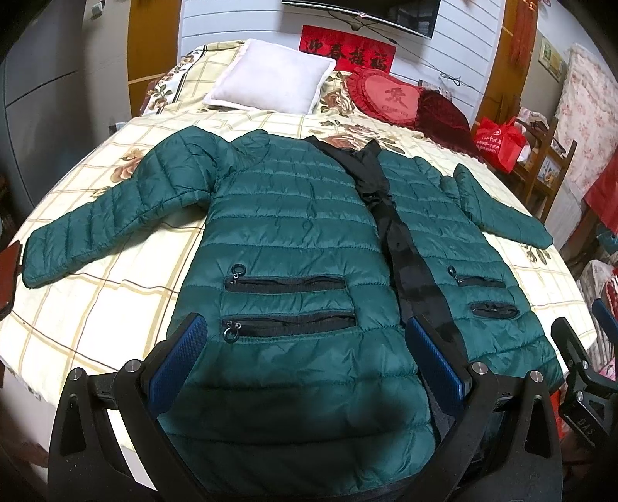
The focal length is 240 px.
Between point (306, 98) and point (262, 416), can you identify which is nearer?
point (262, 416)

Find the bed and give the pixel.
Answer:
(97, 309)

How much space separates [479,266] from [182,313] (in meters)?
0.367

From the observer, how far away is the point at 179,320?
173mm

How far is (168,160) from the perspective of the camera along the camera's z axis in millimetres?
271

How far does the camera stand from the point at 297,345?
0.552 feet

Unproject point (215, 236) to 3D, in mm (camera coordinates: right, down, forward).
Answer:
(-96, -18, 242)

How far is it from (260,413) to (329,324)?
0.293 feet

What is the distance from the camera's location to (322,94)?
901 millimetres

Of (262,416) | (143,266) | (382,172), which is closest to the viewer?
(262,416)

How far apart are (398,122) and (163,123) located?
1006 millimetres

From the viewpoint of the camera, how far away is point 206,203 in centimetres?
28.5

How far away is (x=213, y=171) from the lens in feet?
0.984

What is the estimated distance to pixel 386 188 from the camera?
0.371 meters

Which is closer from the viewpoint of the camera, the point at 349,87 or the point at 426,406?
the point at 426,406

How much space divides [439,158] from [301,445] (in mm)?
830

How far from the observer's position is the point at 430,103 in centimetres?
96.8

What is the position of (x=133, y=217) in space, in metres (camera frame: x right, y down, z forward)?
(-0.204, -0.042, 0.227)
